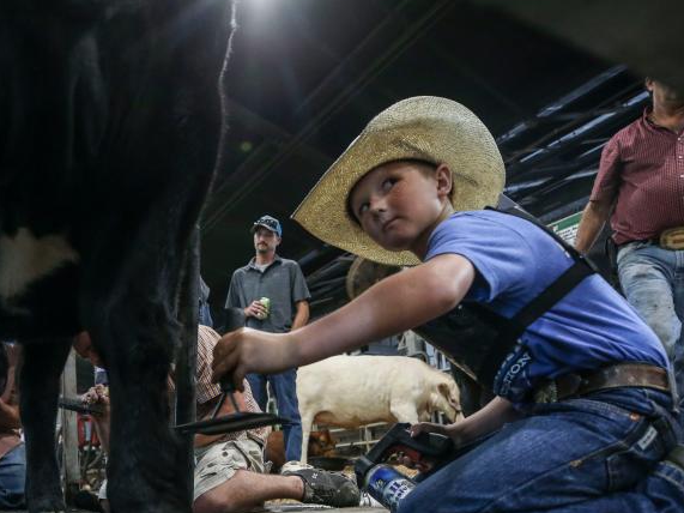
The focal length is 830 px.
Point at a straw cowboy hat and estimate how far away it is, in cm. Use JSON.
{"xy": [401, 144], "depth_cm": 154.7}
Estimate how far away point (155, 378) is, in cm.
109.4
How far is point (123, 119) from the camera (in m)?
1.077
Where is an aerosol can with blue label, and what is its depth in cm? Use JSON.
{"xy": [404, 452], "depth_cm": 161.0}
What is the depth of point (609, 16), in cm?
62.6
